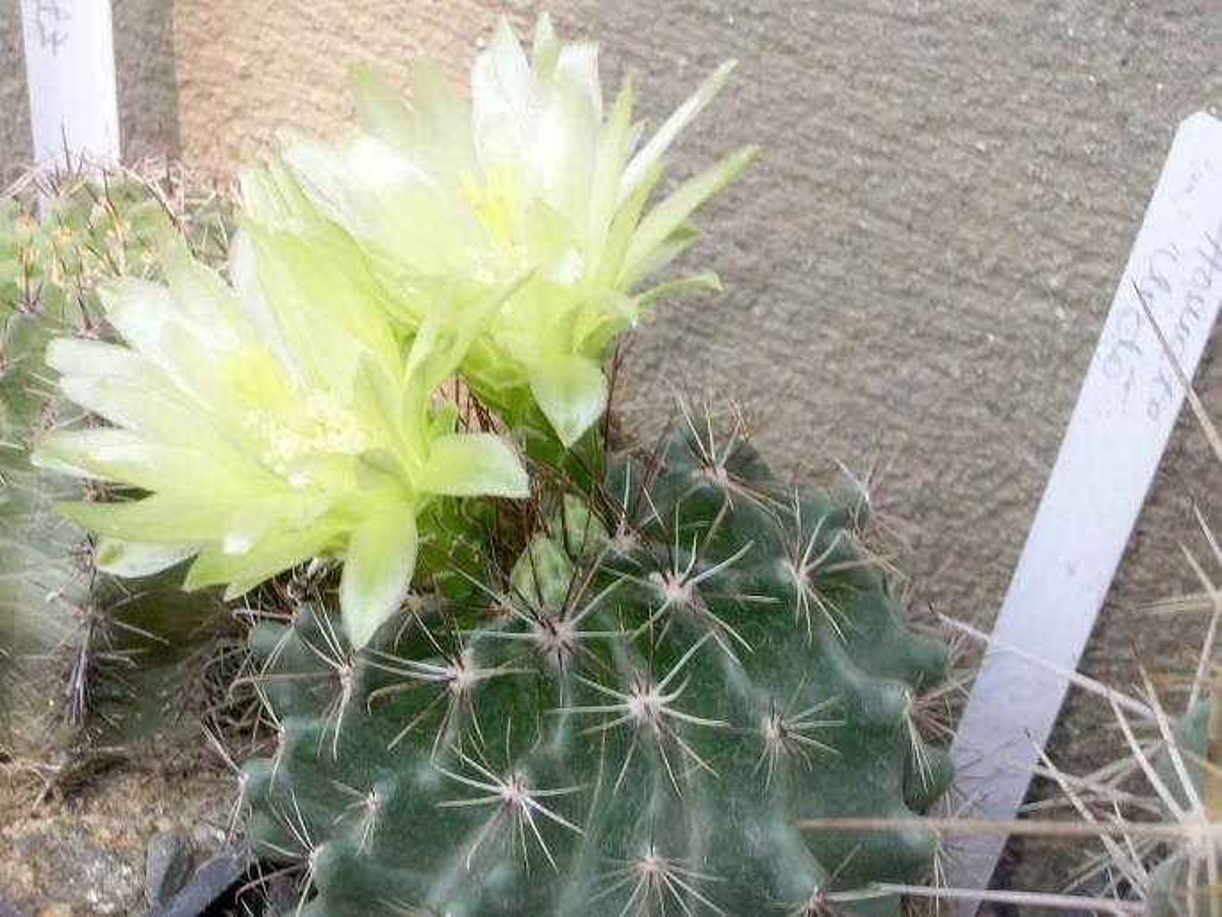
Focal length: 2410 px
Of the green cactus body at (612, 716) and the small pebble at (166, 866), the camera is farther from the small pebble.
The z-distance from the camera to the flower petal at (673, 129) is 0.225 m.
Going straight from the flower petal at (673, 129) to the green cactus body at (612, 716) covers 0.055 m.
Looking through the camera, point (866, 780) is about 0.227 m away.
The distance from the camera to point (1015, 700) is 0.282 m.
Of the two, point (232, 641) and point (798, 734), the farther is point (232, 641).
Point (798, 734) and point (232, 641) sit about 0.084 m from each other.
